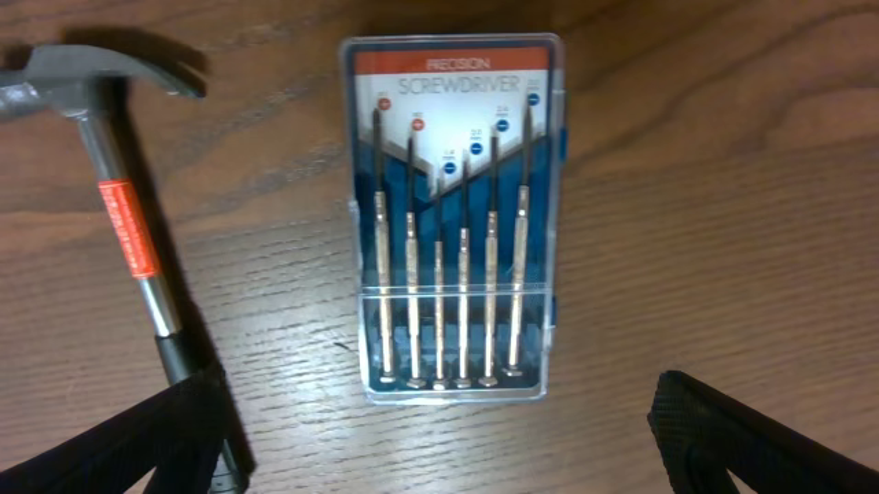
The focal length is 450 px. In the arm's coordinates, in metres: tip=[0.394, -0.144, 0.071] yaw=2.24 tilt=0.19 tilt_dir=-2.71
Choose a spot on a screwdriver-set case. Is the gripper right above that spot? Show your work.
Screwdriver-set case: at (456, 96)
Spot straight below the gripper: (427, 290)
Offset right in the image ~ 0.010 m
Offset up in the image ~ 0.069 m
Image right, in the arm's axes = (cos(yaw), sin(yaw)) = (cos(2.24), sin(2.24)) = (-0.620, 0.784)
Image up, in the arm's axes = (-sin(yaw), cos(yaw)) = (-0.784, -0.620)
Move = offset right * image right + offset up * image up = 0.010 * (-0.620, 0.784) + 0.069 * (-0.784, -0.620) = (-0.060, -0.035) m
Goal = tip + move = (0.394, -0.144) + (-0.060, -0.035) = (0.334, -0.179) m
Distance to move = sqrt((-0.060)**2 + (-0.035)**2) = 0.069 m
Lined up (within 0.02 m)? 0.069 >= 0.02, so no
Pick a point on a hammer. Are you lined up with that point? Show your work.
Hammer: at (62, 80)
Spot straight below the gripper: (427, 290)
Offset right in the image ~ -0.113 m
Offset up in the image ~ 0.073 m
Image right, in the arm's axes = (cos(yaw), sin(yaw)) = (cos(2.24), sin(2.24)) = (-0.620, 0.784)
Image up, in the arm's axes = (-sin(yaw), cos(yaw)) = (-0.784, -0.620)
Move = offset right * image right + offset up * image up = -0.113 * (-0.620, 0.784) + 0.073 * (-0.784, -0.620) = (0.013, -0.134) m
Goal = tip + move = (0.394, -0.144) + (0.013, -0.134) = (0.407, -0.278) m
Distance to move = sqrt(0.013**2 + (-0.134)**2) = 0.135 m
Lined up (within 0.02 m)? 0.135 >= 0.02, so no
